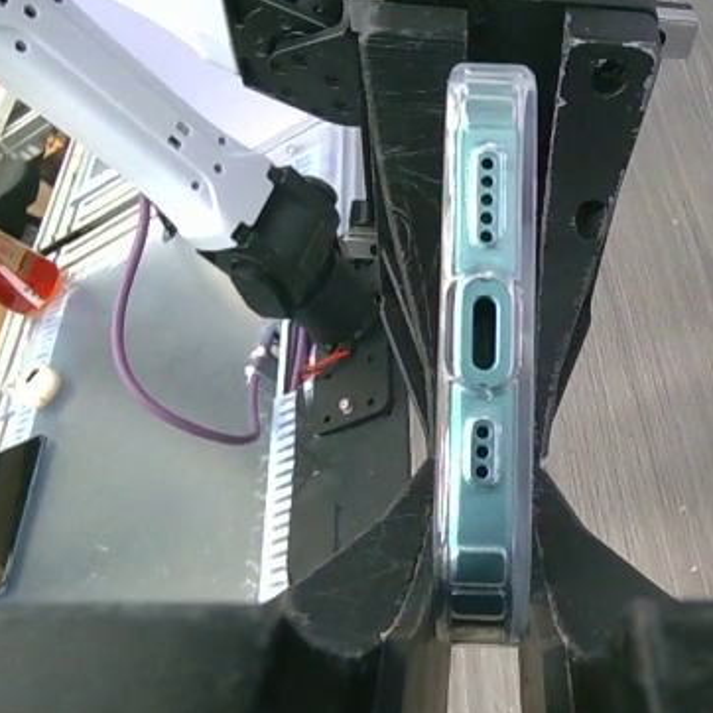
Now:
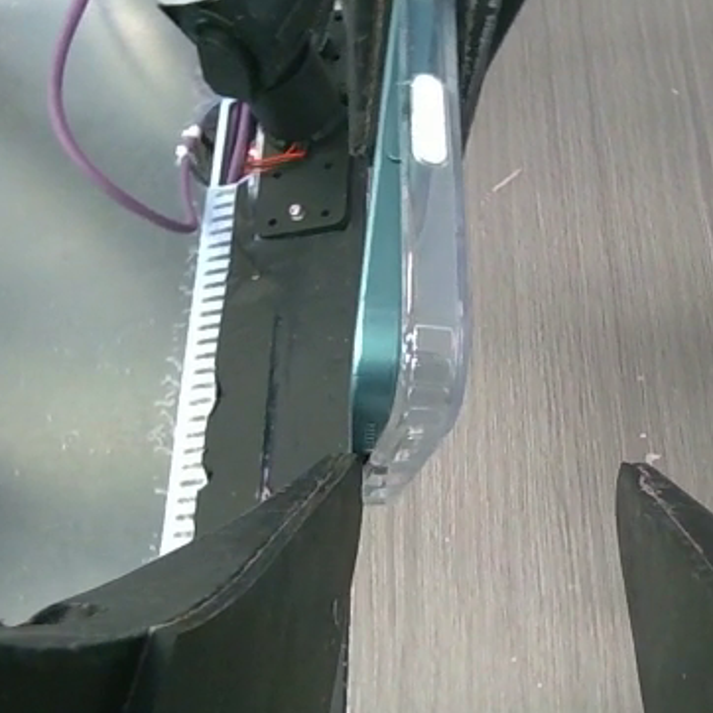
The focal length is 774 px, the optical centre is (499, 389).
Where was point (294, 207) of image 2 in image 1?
[343, 402]
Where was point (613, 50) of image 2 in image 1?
hidden
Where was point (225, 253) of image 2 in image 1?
[291, 454]
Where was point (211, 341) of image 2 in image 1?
[283, 540]
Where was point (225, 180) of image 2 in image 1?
[288, 388]
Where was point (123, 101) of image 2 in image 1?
[204, 337]
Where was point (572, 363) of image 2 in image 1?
[612, 504]
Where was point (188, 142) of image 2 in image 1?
[255, 362]
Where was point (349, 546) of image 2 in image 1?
on the gripper
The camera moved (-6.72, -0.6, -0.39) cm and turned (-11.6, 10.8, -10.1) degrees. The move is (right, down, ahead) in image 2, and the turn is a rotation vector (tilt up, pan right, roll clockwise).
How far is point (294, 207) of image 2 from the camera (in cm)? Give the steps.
Same point in image 1: (343, 402)
Lens distortion: small
Without the rotation = (343, 402) rotated by (11.6, -10.8, 10.1) degrees = (193, 196)
Parallax in x = 193 − 294 = -101 px
Pixels from centre = 193 − 499 = -306 px
Depth = (focal length × move right − pixels from centre × move ahead) / parallax = (774 × (-6.72) − (-306) × (-0.39)) / (-101) = (-5201.28 − 119.34) / (-101) = -5320.62 / (-101) = 52.7 cm
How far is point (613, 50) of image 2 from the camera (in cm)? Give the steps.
Same point in image 1: hidden, so can't triangulate
Depth by eye ≈ 53.2 cm
